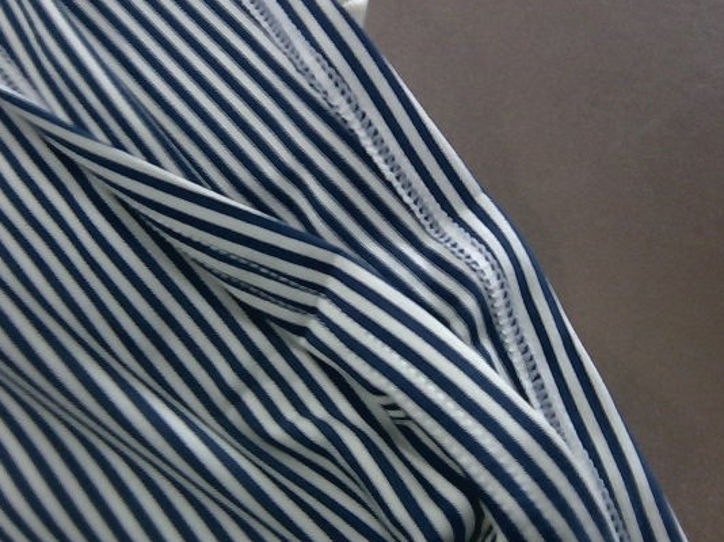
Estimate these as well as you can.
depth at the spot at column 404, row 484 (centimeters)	15.8
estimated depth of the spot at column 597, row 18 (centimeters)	19.6
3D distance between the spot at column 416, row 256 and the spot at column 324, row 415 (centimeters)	5.0
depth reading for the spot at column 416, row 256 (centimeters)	17.4
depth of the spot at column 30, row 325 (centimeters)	17.5
